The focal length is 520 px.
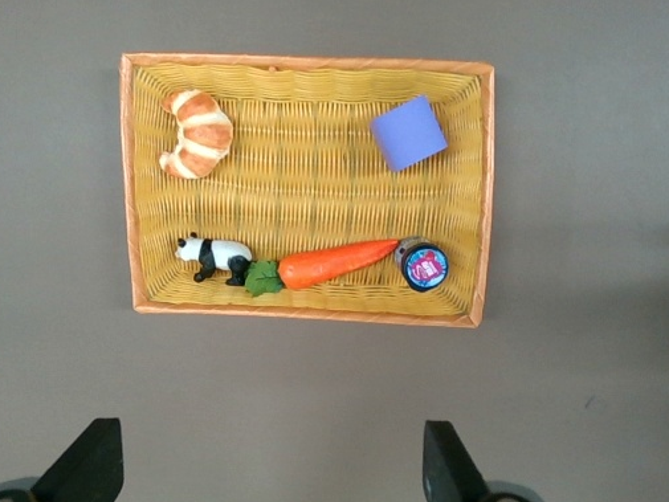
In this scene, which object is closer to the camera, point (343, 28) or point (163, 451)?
point (343, 28)

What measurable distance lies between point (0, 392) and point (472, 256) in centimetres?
62.8

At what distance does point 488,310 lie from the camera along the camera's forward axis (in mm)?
644

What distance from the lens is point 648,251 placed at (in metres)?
0.636

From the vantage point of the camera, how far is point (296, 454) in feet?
2.196

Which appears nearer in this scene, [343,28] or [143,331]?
[343,28]

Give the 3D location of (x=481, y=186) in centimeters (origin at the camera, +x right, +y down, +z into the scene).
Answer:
(15.8, -7.0, 56.3)

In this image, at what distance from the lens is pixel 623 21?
0.597 meters

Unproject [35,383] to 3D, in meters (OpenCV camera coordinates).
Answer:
(-0.396, 0.175, 0.650)

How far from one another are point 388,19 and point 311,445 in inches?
21.02

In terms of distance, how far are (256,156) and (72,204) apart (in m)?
0.238

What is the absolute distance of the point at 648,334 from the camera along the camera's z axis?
0.652m

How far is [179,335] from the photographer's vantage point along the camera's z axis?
644 mm

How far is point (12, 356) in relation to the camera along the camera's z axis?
0.645 metres

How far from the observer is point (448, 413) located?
2.179 ft

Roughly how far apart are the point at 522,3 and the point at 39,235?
25.18 inches

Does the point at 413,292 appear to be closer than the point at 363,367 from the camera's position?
Yes

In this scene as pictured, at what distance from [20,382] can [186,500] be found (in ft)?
0.890

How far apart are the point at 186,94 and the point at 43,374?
41.0 cm

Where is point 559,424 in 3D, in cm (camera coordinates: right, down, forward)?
(28.8, 22.2, 66.8)

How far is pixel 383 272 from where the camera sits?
621 millimetres
